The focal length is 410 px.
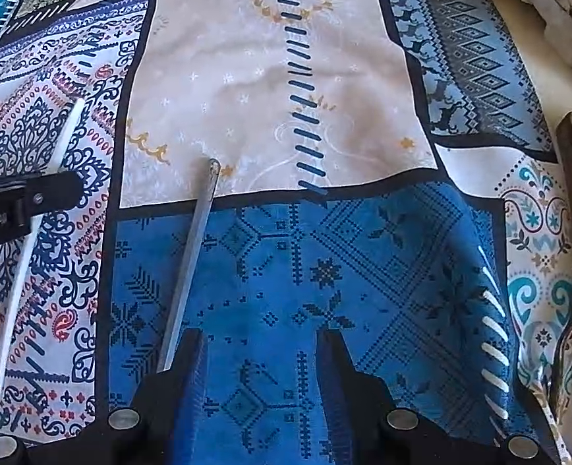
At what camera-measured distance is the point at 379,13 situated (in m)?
0.24

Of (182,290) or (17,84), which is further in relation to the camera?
(17,84)

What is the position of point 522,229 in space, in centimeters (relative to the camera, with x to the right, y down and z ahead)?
(11.6, -0.2, 17.5)

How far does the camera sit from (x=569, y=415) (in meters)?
0.14

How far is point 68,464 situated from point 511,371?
0.496ft

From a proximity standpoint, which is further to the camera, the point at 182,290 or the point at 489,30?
the point at 489,30

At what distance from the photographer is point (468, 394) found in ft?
0.50

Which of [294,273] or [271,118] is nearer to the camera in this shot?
[294,273]

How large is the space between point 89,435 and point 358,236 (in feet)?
0.47

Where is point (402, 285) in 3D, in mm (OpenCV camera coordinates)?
(51, 23, 174)

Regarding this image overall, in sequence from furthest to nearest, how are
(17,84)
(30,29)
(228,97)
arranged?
1. (30,29)
2. (17,84)
3. (228,97)

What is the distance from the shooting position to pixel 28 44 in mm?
268

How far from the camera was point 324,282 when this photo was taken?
0.584 ft

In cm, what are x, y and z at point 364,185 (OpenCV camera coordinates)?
(3.7, -2.2, 19.1)

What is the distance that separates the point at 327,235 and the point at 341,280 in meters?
0.02

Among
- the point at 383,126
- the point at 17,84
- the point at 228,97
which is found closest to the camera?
the point at 383,126

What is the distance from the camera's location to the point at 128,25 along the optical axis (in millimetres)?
256

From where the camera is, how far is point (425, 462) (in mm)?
64

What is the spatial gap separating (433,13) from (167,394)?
0.27 metres

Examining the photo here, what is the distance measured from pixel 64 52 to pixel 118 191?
0.15 metres

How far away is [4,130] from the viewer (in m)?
0.24

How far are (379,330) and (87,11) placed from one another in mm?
317

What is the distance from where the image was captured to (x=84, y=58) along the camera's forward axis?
0.25 m
